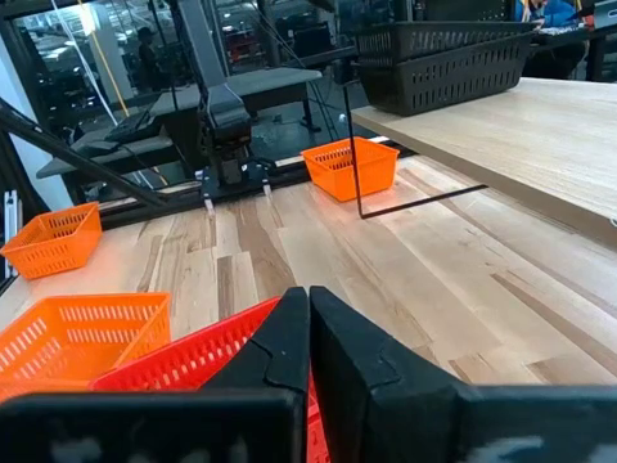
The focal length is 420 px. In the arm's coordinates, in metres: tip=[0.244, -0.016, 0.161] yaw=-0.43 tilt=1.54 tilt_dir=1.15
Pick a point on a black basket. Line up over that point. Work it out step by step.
Black basket: at (469, 72)
Where the gripper would land: below the image
Offset right in the image ≈ 0.200 m
Offset up in the image ≈ 0.368 m
Image right, in the arm's axes = (cos(yaw), sin(yaw)) = (cos(-0.43), sin(-0.43)) = (0.909, -0.417)
Image up, in the arm's axes = (-sin(yaw), cos(yaw)) = (0.417, 0.909)
Move = offset right × image right + offset up × image up = 0.200 × (0.909, -0.417) + 0.368 × (0.417, 0.909) = (0.335, 0.251) m
Target = tip + move = (0.244, -0.016) + (0.335, 0.251) = (0.579, 0.235) m
Distance to move = √(0.335² + 0.251²) = 0.419 m
Lined up already (within 0.02 m)? 0.419 ≥ 0.02, so no
